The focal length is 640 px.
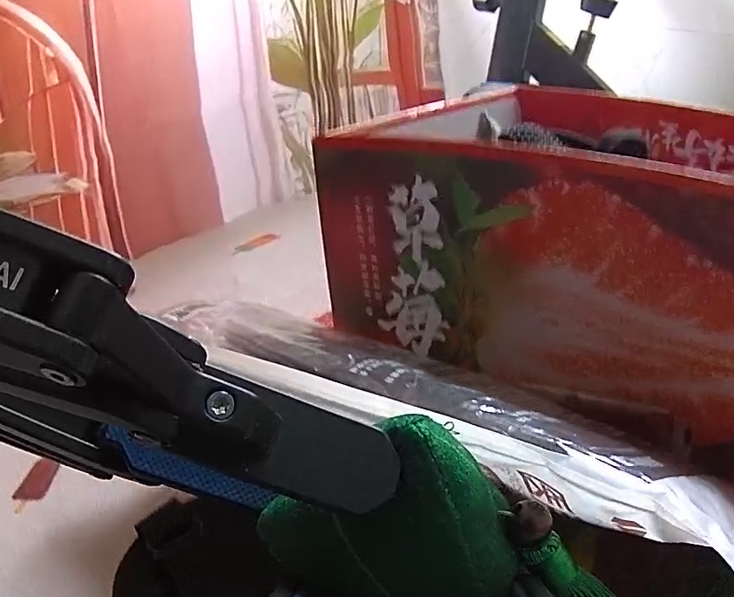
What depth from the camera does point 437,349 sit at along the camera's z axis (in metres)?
0.314

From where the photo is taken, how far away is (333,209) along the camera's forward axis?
12.71 inches

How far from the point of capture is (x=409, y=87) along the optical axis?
0.836 meters

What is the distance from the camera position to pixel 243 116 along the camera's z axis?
663 mm

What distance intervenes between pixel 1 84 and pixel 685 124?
1.679 feet

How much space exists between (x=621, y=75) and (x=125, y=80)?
903 mm

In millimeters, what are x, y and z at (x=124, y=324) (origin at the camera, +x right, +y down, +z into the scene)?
(-38, 3, 99)

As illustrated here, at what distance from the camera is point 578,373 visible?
0.265 meters

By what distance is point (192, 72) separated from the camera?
1.969ft

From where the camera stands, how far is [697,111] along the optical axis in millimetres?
388

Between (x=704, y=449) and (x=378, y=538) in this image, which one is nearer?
(x=378, y=538)

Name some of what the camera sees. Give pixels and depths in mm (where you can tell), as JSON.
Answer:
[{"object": "strawberry box", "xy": [659, 338], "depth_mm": 235}, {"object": "green pouch", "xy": [433, 566], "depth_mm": 118}, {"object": "plastic-wrapped packet", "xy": [529, 451]}]

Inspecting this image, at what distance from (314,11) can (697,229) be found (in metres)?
0.596

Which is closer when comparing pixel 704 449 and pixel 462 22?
pixel 704 449

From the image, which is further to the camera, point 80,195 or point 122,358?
point 80,195

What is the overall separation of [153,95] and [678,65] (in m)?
0.897

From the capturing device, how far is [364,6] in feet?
2.445

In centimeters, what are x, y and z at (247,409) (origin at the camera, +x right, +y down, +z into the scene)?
(-2.1, 1.9, 11.4)
